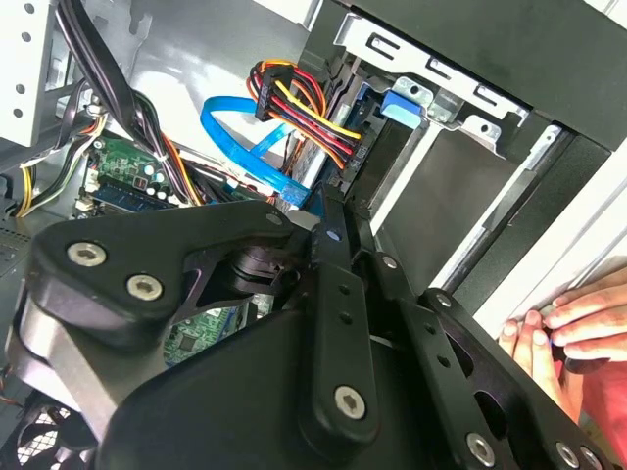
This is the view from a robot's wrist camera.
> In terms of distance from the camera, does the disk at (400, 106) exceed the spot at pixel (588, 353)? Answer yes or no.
no
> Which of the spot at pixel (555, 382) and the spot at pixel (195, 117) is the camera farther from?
the spot at pixel (555, 382)
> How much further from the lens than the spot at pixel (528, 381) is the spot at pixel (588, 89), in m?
0.046 meters
